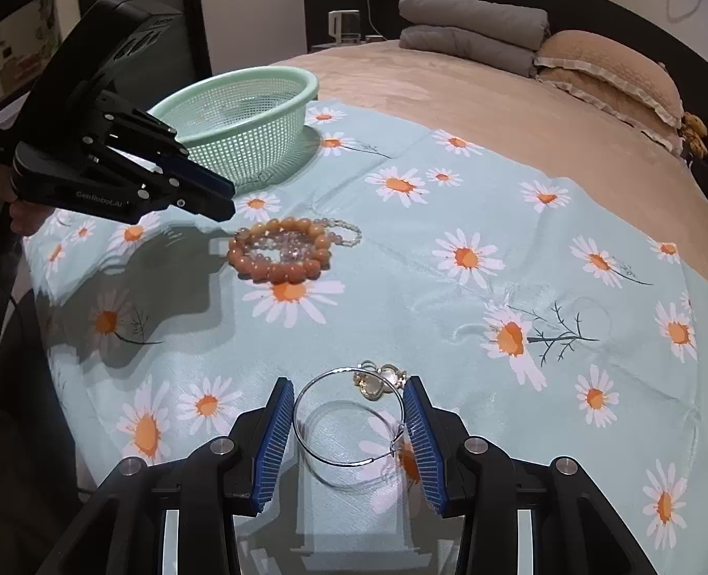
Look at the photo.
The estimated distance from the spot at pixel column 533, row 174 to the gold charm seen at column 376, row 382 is 30.8 centimetres.
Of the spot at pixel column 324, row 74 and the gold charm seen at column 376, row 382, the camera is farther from the spot at pixel column 324, row 74.
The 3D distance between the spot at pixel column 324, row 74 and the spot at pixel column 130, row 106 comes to 63.1 centimetres.
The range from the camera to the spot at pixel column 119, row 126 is 14.6 centimetres.
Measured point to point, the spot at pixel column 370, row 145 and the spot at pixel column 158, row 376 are 31.3 centimetres apart.
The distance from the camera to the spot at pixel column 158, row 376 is 16.3 centimetres.
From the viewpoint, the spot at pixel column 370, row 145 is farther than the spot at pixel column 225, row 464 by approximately 27.4 centimetres.
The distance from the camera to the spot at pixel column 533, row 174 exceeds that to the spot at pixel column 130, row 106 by 15.5 centimetres.
